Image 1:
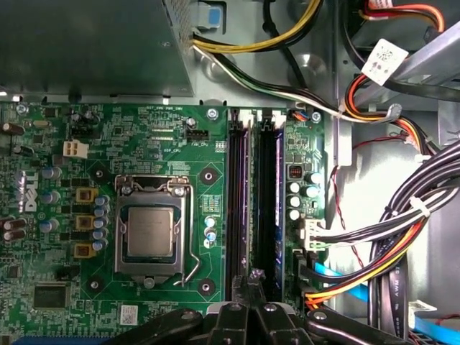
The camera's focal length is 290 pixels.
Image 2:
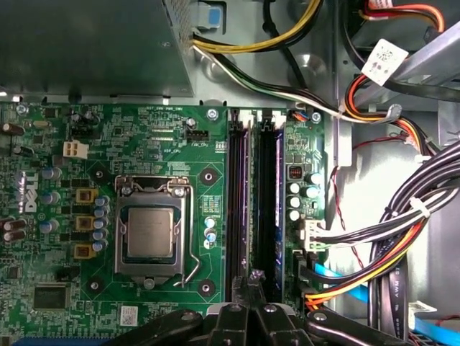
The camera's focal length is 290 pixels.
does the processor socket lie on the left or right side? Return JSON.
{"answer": "left"}

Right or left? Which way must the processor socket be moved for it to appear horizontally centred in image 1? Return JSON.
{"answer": "right"}

